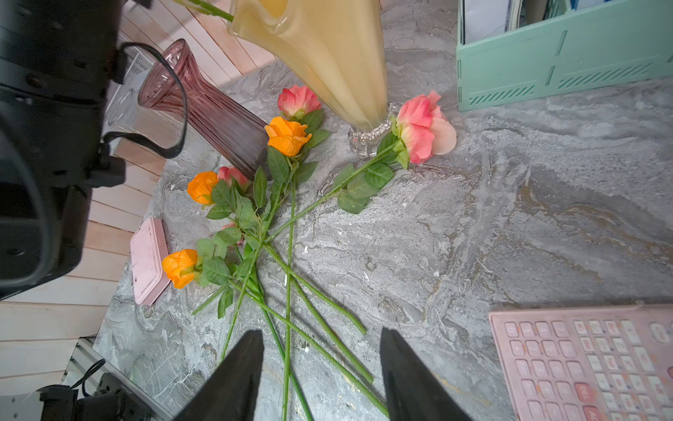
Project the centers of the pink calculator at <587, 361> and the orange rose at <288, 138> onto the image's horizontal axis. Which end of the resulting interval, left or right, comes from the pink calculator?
Right.
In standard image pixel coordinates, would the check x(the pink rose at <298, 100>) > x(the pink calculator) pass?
No.
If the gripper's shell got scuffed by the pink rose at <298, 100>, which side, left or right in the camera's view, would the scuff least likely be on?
Right.
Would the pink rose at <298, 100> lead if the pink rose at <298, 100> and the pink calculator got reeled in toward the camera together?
No.
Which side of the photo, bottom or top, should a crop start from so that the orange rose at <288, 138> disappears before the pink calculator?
Top.
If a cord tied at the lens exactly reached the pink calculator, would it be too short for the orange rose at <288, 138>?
Yes.
